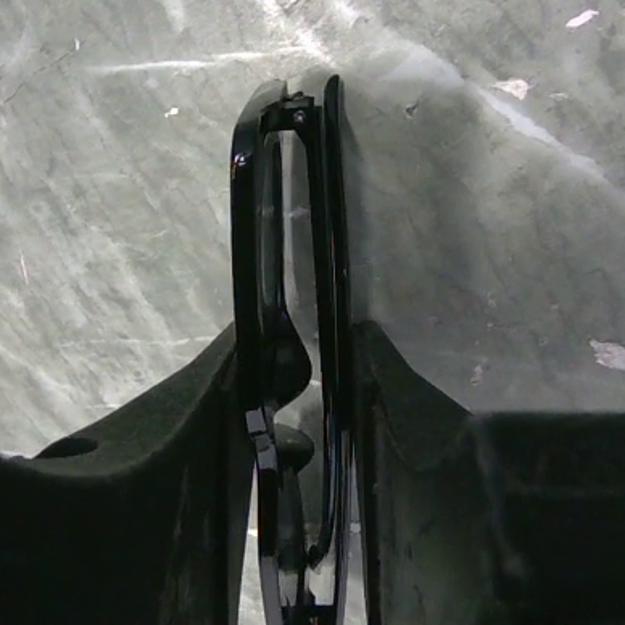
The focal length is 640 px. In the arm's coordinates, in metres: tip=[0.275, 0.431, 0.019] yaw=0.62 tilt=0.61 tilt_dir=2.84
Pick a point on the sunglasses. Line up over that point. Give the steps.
Sunglasses: at (284, 242)
Going straight down, the gripper lands at: (321, 323)
Offset right in the picture ≈ -0.007 m
Offset up in the picture ≈ 0.021 m
Picture right, in the arm's axes = (cos(yaw), sin(yaw)) = (cos(0.62), sin(0.62)) = (0.814, 0.581)
Picture up, in the arm's axes = (-sin(yaw), cos(yaw)) = (-0.581, 0.814)
Move = offset right × picture right + offset up × picture up = -0.007 × (0.814, 0.581) + 0.021 × (-0.581, 0.814) = (-0.018, 0.013) m
New position = tip + move = (0.275, 0.431) + (-0.018, 0.013) = (0.257, 0.444) m
Length of the move = √((-0.018)² + 0.013²) = 0.022 m
Lined up already (within 0.02 m)? 0.022 ≥ 0.02, so no
